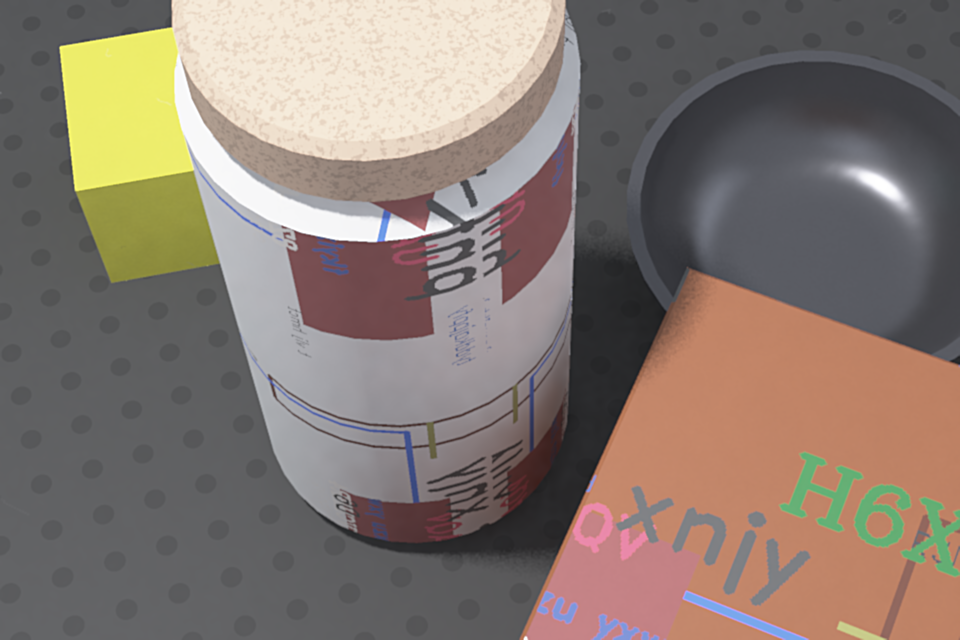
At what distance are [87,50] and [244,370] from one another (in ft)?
0.257

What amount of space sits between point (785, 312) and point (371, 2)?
107 mm

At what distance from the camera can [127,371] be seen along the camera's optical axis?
0.417 m

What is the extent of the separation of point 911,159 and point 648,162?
0.063 meters

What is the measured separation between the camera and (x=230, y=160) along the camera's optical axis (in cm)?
28.9

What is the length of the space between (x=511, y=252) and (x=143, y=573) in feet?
0.442

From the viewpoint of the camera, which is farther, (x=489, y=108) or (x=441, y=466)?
(x=441, y=466)

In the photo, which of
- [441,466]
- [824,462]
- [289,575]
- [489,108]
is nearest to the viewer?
[489,108]

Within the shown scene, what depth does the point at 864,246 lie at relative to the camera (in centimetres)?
42.4

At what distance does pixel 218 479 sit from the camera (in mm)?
404

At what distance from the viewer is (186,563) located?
39.5 centimetres

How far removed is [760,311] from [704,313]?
1.0 cm

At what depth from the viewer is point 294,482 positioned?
1.286 ft

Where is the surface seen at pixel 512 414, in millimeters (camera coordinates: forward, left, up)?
(354, -6, -18)

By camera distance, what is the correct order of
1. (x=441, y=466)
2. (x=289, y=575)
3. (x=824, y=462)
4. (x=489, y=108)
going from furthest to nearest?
(x=289, y=575), (x=441, y=466), (x=824, y=462), (x=489, y=108)

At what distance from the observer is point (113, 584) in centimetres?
39.3

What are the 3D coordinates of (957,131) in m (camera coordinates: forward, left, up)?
(0.416, -0.106, 0.042)

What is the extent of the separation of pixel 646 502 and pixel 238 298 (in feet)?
0.262

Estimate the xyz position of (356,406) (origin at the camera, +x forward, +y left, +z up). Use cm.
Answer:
(33.6, 2.2, -1.5)

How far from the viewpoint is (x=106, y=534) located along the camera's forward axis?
0.398 meters

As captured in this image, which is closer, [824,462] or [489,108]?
[489,108]

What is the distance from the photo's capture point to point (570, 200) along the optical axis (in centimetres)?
31.8
